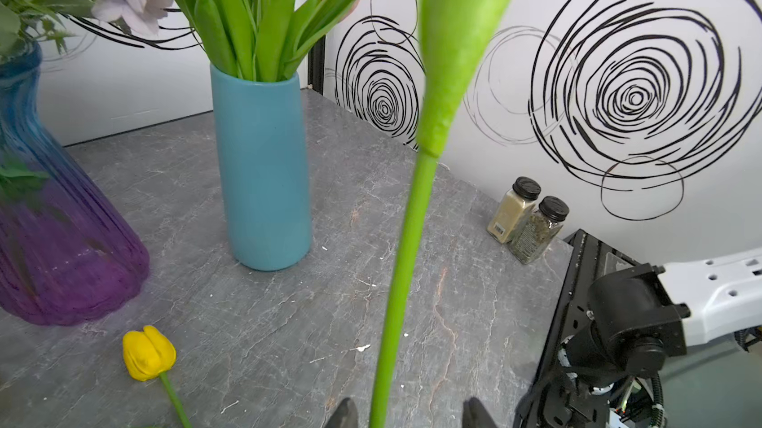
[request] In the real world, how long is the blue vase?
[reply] About 20.8 centimetres.
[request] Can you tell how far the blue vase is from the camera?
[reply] About 29.7 centimetres.
